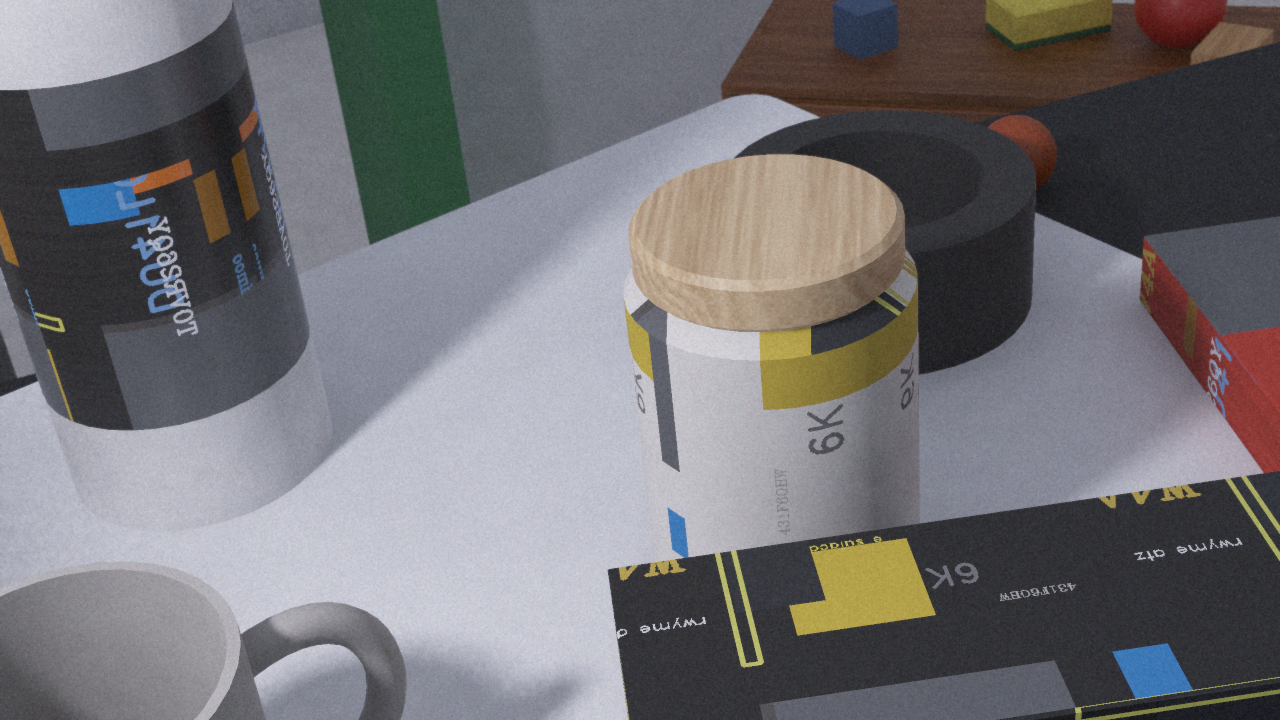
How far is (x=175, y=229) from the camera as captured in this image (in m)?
0.507

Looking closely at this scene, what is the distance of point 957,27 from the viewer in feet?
5.617

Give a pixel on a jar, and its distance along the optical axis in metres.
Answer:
(773, 355), 0.429 metres

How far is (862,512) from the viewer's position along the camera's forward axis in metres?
0.461

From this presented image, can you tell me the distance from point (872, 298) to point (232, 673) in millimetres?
178

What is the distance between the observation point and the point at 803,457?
17.52 inches

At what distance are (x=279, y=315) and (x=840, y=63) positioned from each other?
46.85 inches

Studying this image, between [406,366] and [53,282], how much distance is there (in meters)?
0.149

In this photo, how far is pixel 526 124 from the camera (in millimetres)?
2157

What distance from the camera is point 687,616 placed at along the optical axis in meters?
0.394

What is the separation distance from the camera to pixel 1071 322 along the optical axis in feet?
2.005

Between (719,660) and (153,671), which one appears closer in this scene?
(719,660)

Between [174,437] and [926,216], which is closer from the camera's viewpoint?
[174,437]

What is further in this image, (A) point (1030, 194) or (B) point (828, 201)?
(A) point (1030, 194)

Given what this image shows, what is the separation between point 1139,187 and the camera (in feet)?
2.259

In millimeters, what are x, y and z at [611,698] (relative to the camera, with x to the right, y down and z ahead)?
(-8, 93, 476)

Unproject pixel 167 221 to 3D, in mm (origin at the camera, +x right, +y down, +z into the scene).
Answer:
(-137, -40, 505)

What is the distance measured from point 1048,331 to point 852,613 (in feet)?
0.810
